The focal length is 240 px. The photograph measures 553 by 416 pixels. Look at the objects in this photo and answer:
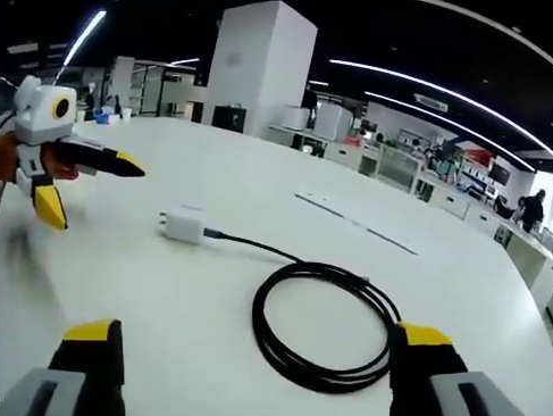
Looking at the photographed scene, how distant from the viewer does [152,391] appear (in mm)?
111

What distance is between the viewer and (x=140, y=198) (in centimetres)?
36.3

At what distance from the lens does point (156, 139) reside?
85.0 centimetres

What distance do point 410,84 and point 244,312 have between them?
614.5 centimetres

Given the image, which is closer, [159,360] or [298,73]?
[159,360]

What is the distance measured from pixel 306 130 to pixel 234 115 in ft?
2.852

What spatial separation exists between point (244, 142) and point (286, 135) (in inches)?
90.36

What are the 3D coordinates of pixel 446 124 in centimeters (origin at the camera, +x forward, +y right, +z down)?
(493.2, 452.8, -225.8)

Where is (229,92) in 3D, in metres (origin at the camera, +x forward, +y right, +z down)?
(2.919, -0.586, -1.547)

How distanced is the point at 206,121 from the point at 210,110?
0.553 ft

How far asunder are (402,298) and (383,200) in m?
0.476

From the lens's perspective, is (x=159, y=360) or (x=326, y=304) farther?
(x=326, y=304)

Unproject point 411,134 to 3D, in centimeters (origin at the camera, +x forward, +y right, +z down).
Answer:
(529.8, 347.8, -190.5)

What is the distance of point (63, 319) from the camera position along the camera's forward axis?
12.7cm

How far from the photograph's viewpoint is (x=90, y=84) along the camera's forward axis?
432.8 cm

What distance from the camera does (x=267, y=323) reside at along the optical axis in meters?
0.187

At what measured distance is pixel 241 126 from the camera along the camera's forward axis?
2836 mm

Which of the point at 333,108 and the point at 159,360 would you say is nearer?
the point at 159,360

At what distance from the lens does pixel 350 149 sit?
2.322 meters

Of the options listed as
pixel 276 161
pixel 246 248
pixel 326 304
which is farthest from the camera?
pixel 276 161

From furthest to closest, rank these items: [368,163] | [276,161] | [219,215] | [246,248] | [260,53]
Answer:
[260,53], [368,163], [276,161], [219,215], [246,248]

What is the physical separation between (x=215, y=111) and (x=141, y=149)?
246.0 centimetres

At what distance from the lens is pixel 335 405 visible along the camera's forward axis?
0.133 m
